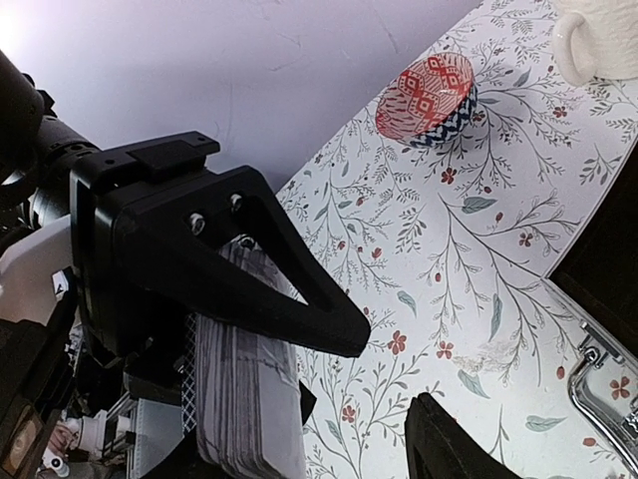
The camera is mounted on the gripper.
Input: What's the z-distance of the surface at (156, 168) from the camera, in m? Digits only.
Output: 0.10
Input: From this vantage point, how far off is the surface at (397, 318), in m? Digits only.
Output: 0.28
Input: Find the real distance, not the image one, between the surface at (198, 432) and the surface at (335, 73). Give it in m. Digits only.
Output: 0.55
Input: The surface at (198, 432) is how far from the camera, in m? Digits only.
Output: 0.07
